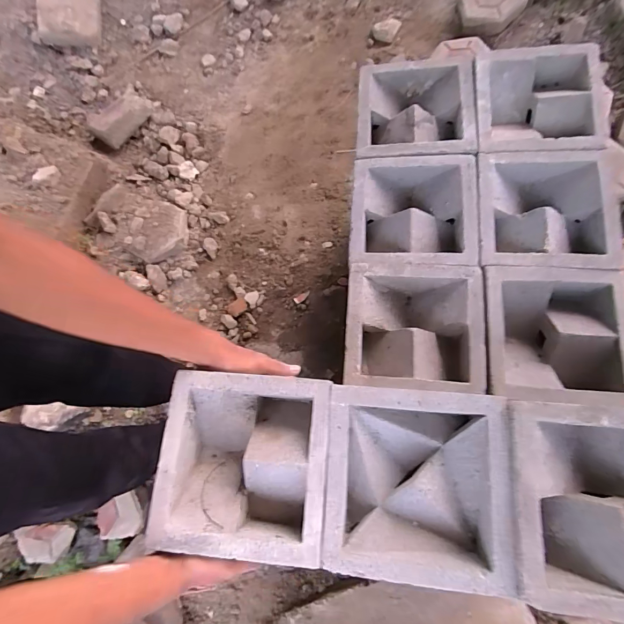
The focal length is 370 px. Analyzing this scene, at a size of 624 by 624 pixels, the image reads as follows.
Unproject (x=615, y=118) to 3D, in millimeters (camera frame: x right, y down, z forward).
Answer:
(947, -604, 1140)

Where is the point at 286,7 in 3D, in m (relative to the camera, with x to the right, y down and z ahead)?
(-0.099, -1.165, 1.397)

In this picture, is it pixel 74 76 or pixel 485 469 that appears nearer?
pixel 485 469

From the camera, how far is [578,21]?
1242 millimetres

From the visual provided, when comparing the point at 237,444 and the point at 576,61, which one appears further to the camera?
the point at 576,61

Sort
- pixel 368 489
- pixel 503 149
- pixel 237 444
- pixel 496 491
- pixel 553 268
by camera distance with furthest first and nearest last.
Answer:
pixel 503 149, pixel 553 268, pixel 237 444, pixel 368 489, pixel 496 491

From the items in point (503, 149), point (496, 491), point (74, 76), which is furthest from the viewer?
point (74, 76)

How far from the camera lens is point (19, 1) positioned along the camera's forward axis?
4.254 feet

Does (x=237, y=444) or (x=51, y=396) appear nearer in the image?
(x=237, y=444)

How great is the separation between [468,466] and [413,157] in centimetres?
48.7

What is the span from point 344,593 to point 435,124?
981 millimetres

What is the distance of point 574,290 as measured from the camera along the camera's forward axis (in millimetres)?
558

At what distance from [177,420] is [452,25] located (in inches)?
63.72

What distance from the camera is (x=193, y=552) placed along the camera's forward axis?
0.403 metres

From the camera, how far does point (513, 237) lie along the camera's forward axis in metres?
0.606

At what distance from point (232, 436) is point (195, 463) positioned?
0.196 feet

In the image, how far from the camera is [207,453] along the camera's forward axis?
1.610ft

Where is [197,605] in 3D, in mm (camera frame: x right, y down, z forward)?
(-276, 707, 881)

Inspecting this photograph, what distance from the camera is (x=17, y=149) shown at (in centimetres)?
100.8

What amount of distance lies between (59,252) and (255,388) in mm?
248

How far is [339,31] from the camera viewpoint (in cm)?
138.2

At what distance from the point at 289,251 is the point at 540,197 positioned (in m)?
0.718

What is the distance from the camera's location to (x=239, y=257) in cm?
118.2
